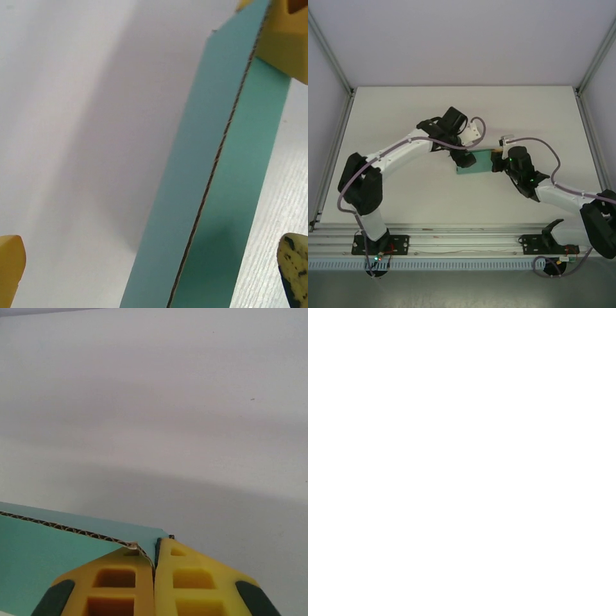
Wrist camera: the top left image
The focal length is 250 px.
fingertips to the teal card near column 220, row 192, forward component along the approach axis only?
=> Estimated 2.7 cm.
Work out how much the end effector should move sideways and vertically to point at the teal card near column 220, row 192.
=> Move the gripper 3.1 cm right and 0.6 cm up.
